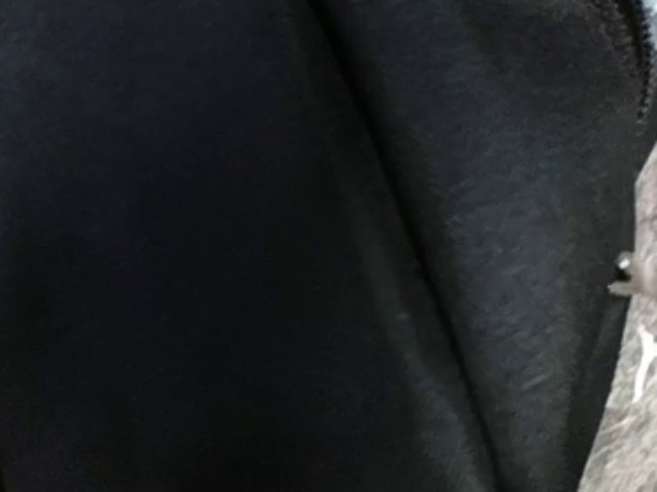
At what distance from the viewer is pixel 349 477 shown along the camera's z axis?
9.3 cm

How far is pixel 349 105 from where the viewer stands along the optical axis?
0.089 metres

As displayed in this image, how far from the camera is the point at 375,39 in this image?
87mm

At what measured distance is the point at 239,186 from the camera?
92 millimetres

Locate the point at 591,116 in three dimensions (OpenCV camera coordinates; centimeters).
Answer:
(4.1, -2.0, 8.6)

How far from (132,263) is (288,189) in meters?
0.029

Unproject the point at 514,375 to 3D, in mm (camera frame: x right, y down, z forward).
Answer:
(28, 20, 87)

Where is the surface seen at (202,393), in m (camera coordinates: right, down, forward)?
(-0.021, 0.025, 0.097)

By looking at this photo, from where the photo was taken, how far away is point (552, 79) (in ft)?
0.279

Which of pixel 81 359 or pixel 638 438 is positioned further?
pixel 638 438

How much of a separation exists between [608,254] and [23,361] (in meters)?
0.104

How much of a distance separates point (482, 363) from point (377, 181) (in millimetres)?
32

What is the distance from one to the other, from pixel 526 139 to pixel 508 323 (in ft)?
0.090

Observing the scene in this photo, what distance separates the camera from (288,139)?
0.091m

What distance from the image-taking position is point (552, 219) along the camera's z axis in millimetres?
86

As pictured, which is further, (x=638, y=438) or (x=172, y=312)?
(x=638, y=438)

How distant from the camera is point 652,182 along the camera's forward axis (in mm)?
114

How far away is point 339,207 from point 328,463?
0.041 meters

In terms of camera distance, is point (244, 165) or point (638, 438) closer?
point (244, 165)

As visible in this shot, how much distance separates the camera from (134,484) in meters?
0.102
